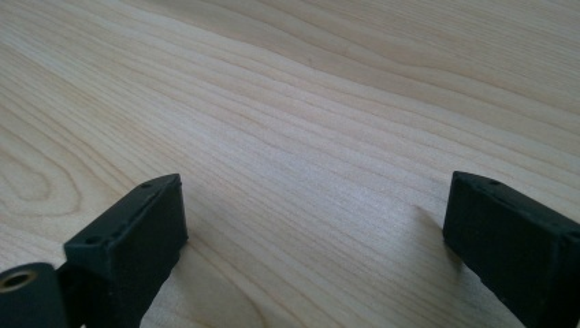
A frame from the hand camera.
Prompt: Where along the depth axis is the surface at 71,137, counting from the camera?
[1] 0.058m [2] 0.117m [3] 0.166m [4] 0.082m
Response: [2]

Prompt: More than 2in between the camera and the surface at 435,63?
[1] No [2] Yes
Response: [2]

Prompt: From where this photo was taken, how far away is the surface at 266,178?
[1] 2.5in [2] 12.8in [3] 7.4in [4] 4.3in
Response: [4]

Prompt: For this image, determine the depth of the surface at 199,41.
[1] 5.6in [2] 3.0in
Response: [1]

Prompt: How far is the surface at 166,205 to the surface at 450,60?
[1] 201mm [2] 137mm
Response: [2]

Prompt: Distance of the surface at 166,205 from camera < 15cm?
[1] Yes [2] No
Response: [1]

